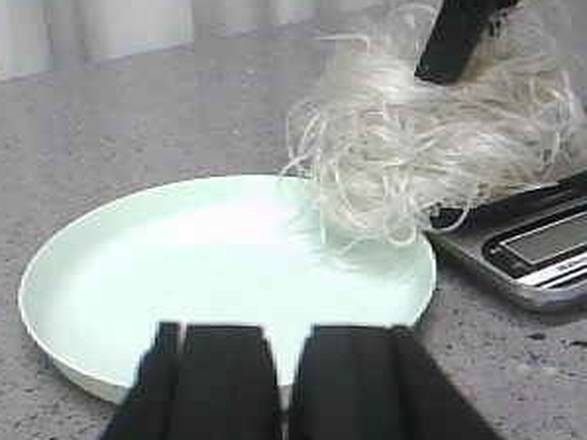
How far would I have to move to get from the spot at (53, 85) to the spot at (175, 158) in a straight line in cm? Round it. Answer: Approximately 19 cm.
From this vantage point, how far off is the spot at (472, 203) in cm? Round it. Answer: Approximately 44 cm.
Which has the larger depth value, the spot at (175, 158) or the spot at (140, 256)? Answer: The spot at (175, 158).
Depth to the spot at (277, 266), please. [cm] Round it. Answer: Approximately 46 cm.
